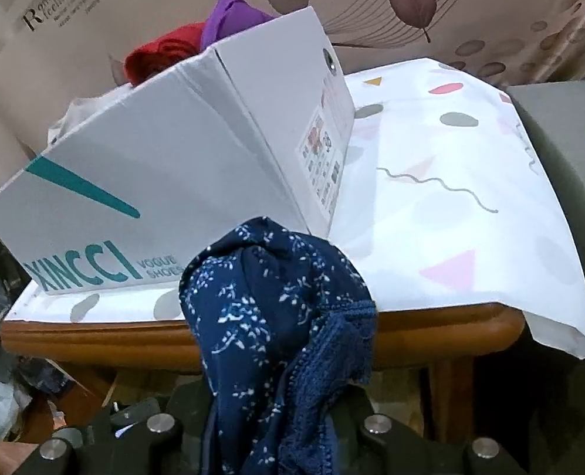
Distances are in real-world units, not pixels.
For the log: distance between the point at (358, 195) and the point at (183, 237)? 105 mm.
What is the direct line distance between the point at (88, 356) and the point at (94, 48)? 491 mm.
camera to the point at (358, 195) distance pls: 217 mm.
